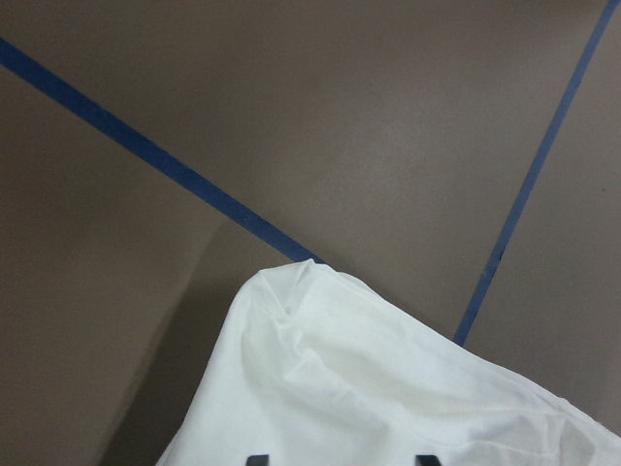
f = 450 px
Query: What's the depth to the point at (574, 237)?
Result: Approximately 34.8 cm.
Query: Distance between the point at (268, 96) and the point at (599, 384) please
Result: Approximately 33.9 cm.
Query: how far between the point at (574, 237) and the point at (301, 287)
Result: Approximately 23.7 cm.
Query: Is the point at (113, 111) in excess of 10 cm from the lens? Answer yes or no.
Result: Yes.
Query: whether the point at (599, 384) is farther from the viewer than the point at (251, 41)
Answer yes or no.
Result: Yes.
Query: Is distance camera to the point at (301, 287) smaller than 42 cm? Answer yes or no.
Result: Yes.
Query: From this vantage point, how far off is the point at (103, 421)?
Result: Approximately 21.3 cm.
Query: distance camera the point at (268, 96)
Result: Approximately 24.9 cm.
